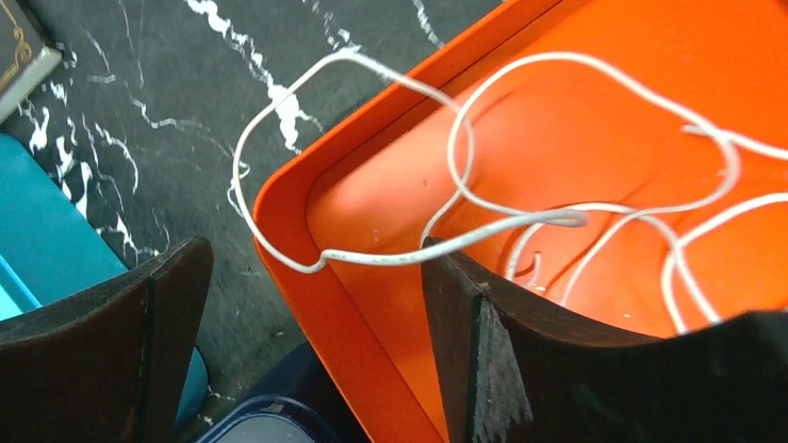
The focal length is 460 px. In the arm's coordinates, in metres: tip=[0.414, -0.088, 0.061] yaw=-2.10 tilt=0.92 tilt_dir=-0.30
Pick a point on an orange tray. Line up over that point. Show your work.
Orange tray: at (660, 1)
Spot straight below the gripper: (348, 235)
Gap right in the picture: about 0.116 m
Gap up in the picture: about 0.084 m
Picture right, in the arm's axes = (cos(yaw), sin(yaw)) = (cos(-2.10), sin(-2.10)) = (-0.505, -0.863)
Picture up, in the arm's axes = (-sin(yaw), cos(yaw)) = (0.863, -0.505)
Move = gap right * picture right + gap up * picture up = 0.116 * (-0.505, -0.863) + 0.084 * (0.863, -0.505) = (0.014, -0.143) m
New position = tip + move = (0.414, -0.088) + (0.014, -0.143) = (0.428, -0.231) m
Distance to move = sqrt(0.014^2 + (-0.143)^2) = 0.144 m
Already lined up (within 0.02 m)? 0.144 >= 0.02, so no
